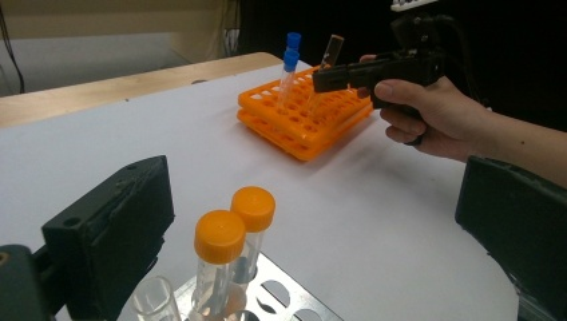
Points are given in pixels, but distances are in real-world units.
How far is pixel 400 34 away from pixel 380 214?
7.71 inches

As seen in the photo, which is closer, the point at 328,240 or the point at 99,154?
the point at 328,240

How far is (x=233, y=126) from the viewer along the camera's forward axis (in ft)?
1.323

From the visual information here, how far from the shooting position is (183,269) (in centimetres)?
23.3

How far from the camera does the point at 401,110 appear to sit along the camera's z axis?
337 millimetres

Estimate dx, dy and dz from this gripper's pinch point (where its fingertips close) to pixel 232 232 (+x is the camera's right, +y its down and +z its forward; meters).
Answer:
(-0.031, 0.023, 0.007)

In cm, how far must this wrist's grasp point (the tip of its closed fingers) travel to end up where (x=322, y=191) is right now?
23.3

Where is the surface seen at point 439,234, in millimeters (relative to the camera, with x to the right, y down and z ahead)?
(177, 85, 324)

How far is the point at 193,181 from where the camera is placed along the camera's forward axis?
30.8 centimetres

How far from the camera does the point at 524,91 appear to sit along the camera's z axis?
84.2 cm

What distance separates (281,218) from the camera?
296 millimetres

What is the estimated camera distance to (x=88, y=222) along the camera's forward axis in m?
0.057

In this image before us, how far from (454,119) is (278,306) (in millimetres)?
264

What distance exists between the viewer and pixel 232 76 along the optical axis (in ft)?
1.712

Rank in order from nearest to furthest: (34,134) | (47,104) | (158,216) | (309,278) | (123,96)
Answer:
(158,216), (309,278), (34,134), (47,104), (123,96)

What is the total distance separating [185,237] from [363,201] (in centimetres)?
20.2

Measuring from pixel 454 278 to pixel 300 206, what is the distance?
0.166 m

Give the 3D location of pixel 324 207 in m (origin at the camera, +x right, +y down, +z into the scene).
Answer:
(0.047, 0.053, 0.320)

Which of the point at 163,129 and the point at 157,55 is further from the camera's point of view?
the point at 157,55

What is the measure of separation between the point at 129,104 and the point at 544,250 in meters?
0.429

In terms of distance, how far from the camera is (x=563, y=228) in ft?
0.203

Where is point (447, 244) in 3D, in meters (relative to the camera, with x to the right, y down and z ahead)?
(0.181, 0.093, 0.315)

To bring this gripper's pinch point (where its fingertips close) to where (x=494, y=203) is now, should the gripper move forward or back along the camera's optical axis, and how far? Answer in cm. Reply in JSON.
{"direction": "back", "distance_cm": 3.4}

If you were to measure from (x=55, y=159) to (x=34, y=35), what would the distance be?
1.295 meters

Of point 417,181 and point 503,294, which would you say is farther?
point 417,181

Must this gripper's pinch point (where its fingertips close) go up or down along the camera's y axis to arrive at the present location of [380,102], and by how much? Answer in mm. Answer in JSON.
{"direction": "up", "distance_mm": 72}

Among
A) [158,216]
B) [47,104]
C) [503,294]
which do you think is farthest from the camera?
[47,104]
